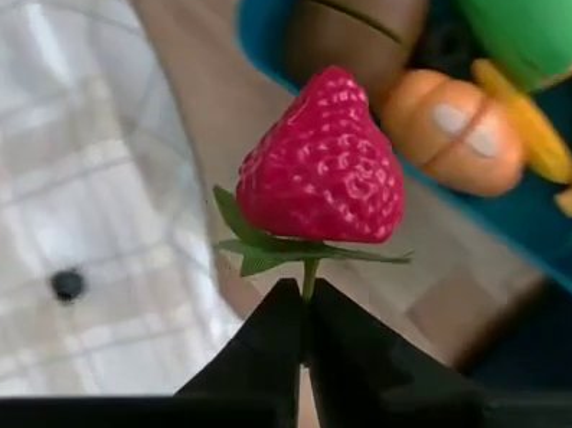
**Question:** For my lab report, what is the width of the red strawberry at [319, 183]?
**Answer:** 3.1 centimetres

